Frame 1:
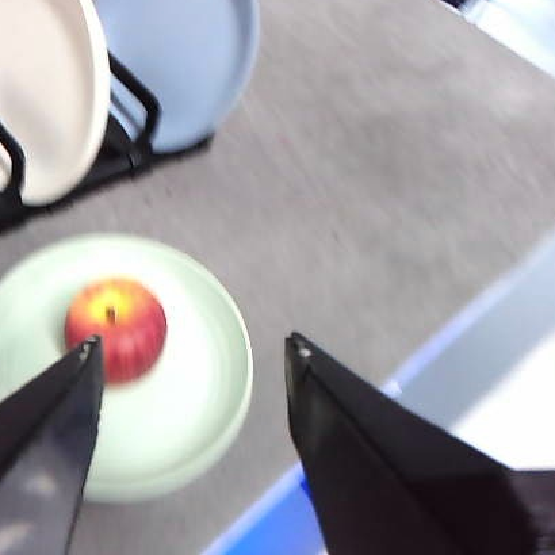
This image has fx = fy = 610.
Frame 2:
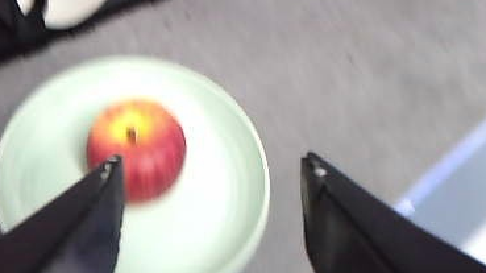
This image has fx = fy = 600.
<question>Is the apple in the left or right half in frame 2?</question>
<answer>left</answer>
